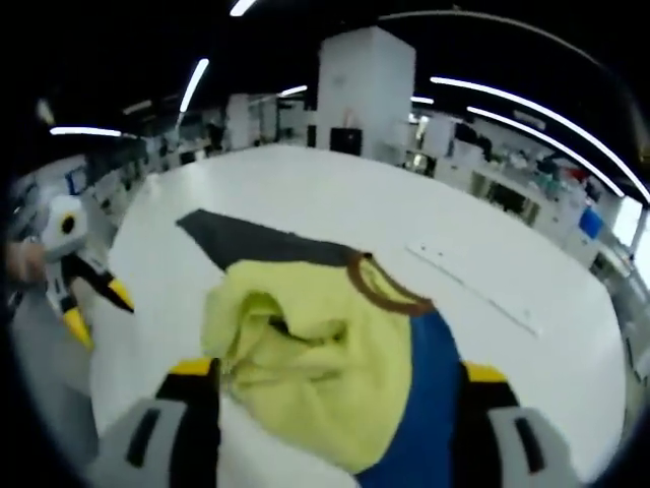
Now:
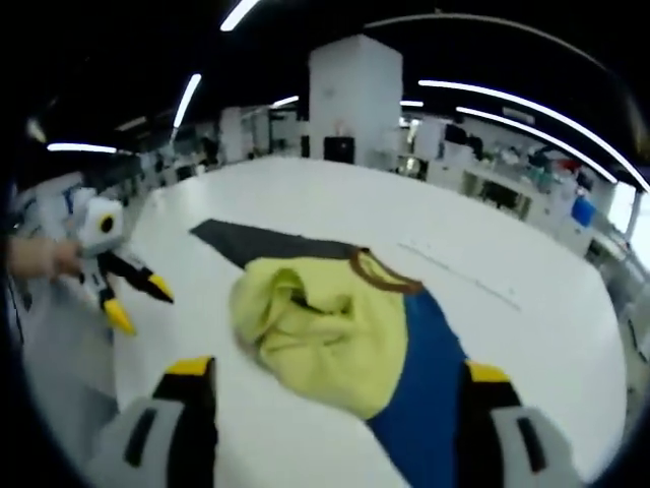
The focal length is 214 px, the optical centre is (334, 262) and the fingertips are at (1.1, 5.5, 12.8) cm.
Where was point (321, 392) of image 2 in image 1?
[304, 439]
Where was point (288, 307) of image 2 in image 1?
[265, 335]
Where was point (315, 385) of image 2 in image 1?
[296, 431]
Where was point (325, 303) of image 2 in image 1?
[312, 331]
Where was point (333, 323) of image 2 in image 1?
[320, 358]
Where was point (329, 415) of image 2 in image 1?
[313, 463]
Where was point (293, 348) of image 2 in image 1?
[270, 384]
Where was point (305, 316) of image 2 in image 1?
[285, 347]
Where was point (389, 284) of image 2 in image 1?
[393, 302]
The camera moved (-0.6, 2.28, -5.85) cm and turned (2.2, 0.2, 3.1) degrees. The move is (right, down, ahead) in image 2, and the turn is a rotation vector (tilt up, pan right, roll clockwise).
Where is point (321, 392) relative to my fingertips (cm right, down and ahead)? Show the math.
Match in image 1: (304, 439)
Lens distortion: too large to triangulate
Depth by eye ~ 18.6 cm
Right of the camera ~ -1.3 cm
Down from the camera ~ 13.1 cm
Offset = (right, down, depth) - fingertips = (-1.3, 13.1, 18.6) - (1.1, 5.5, 12.8) = (-2.4, 7.6, 5.8) cm
Between the fingers? no
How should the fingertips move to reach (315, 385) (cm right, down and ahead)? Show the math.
Match in image 1: (296, 431)
Lens distortion: too large to triangulate
Depth by eye ~ 19.1 cm
Right of the camera ~ -1.9 cm
Down from the camera ~ 12.5 cm
Offset = (right, down, depth) - fingertips = (-1.9, 12.5, 19.1) - (1.1, 5.5, 12.8) = (-3.0, 7.0, 6.3) cm
Between the fingers? no
